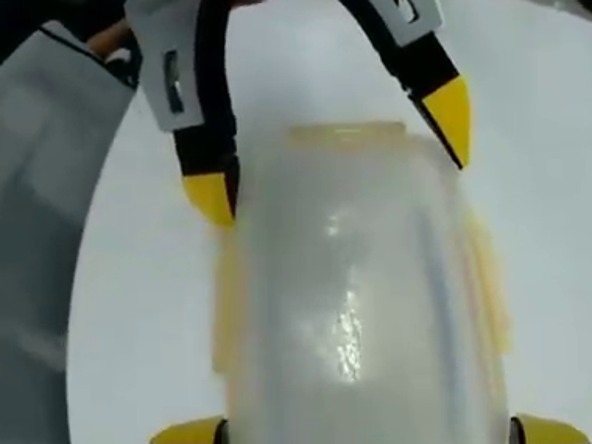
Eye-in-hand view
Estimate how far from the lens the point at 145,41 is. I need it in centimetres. As far as I can tell, the point at 145,41 is 12 cm from the camera.
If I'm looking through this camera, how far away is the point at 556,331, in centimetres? Relative to the camera, the point at 556,331 sits at a depth of 16 cm.
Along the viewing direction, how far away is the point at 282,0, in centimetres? The camera is separated from the point at 282,0 by 45 cm.
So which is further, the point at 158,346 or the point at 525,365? Between the point at 158,346 and the point at 525,365, the more distant from the lens is the point at 158,346.
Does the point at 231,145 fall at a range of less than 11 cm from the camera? No
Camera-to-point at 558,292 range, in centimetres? The point at 558,292 sits 17 cm from the camera.
